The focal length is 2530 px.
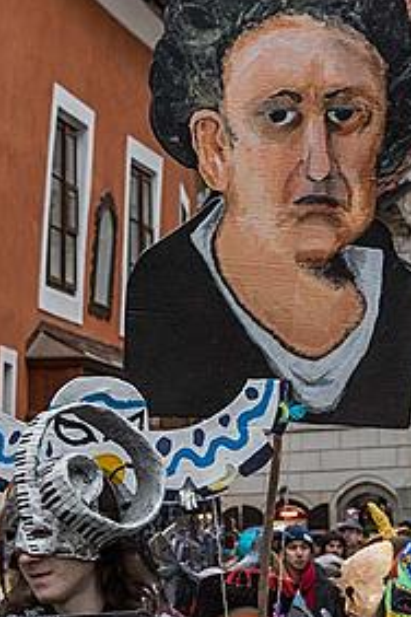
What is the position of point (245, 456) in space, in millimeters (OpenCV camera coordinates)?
(104, 381, 6521)

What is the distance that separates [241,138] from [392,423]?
1086 millimetres

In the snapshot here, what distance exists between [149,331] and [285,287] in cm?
50

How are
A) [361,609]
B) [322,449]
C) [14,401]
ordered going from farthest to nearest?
[322,449] → [14,401] → [361,609]

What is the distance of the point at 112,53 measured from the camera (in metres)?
26.3

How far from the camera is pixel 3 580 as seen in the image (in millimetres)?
7904

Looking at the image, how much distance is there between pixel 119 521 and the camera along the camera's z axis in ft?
18.4

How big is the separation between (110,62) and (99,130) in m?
0.82

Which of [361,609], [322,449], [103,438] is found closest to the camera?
[103,438]

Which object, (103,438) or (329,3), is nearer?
(103,438)

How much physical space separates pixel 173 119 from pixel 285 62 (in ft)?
1.42

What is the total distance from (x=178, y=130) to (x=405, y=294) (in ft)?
3.22

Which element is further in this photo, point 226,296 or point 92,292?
point 92,292

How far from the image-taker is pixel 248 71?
8.53 metres

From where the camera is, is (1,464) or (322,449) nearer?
(1,464)

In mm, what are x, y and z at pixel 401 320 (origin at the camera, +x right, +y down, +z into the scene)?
(648, 40, 8365)

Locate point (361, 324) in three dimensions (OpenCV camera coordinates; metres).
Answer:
(0.51, 0.05, 8.31)

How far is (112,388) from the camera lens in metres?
6.49

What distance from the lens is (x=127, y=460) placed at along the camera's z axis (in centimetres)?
574

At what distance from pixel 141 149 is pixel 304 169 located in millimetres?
19315

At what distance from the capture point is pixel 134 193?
2768cm

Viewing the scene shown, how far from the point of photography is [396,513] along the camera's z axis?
39.8m

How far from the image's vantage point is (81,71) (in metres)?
25.1
